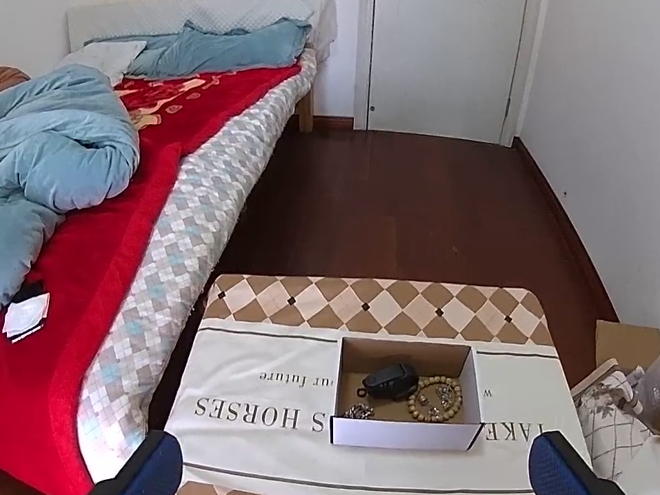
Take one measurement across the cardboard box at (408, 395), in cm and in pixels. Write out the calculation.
Physical size ≈ 14.2 cm
Edge pixels: (405, 448), (412, 340)
Size in the image = √((412 - 405)² + (448 - 340)²) = 108 px
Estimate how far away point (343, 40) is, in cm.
190.7
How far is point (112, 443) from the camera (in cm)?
50.8
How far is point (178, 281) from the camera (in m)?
0.714
